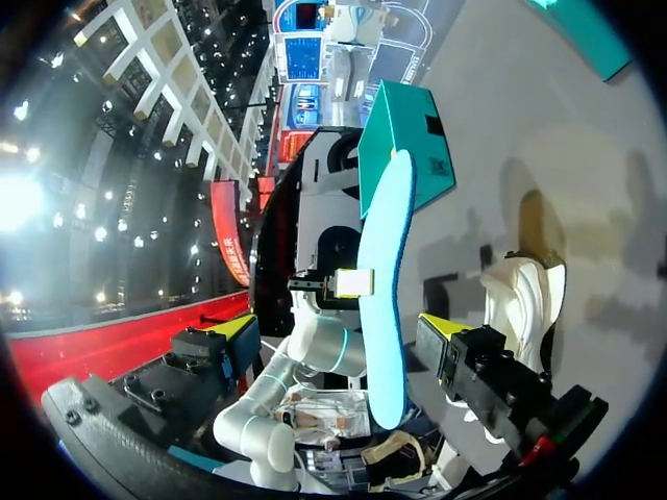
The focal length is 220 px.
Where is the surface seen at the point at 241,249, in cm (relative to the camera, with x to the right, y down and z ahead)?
(-301.2, 29.1, 640.8)

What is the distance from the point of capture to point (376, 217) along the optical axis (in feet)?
0.685

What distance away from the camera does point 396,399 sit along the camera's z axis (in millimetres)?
131

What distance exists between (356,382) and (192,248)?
19.557ft

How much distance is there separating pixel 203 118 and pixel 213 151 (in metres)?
1.209

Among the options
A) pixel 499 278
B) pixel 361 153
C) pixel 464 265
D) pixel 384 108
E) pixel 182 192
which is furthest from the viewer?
pixel 182 192

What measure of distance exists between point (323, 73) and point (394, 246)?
24.950ft

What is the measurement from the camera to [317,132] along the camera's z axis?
2.980 metres

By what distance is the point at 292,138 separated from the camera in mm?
6929

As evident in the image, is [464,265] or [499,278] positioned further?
[464,265]

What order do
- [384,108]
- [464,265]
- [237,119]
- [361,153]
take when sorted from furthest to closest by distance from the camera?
[237,119], [361,153], [384,108], [464,265]

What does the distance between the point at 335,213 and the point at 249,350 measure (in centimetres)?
274.3

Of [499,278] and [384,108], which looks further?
[384,108]

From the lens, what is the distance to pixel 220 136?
20.443 feet

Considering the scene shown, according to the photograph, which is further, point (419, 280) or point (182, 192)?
point (182, 192)

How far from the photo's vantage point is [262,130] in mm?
7152

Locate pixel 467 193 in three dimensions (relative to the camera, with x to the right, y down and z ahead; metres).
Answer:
(0.262, -0.095, 0.389)

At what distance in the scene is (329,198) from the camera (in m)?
2.823

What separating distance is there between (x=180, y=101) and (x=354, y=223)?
19.064ft

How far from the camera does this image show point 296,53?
477.3cm

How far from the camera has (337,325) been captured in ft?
1.337

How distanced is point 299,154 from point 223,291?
5.863 m

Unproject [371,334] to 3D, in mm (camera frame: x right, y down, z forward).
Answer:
(28, 81, 176)
